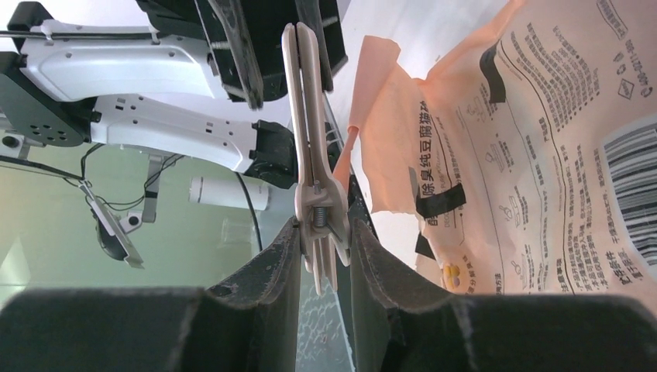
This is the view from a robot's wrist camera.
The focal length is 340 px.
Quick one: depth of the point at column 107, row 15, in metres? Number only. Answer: 0.603
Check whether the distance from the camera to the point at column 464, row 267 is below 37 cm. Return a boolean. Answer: True
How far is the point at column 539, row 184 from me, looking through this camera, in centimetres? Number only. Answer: 21.8
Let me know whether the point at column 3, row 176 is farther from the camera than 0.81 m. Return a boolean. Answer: True
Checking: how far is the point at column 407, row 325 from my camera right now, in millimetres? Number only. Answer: 46
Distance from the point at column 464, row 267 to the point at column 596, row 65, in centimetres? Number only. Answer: 16.1
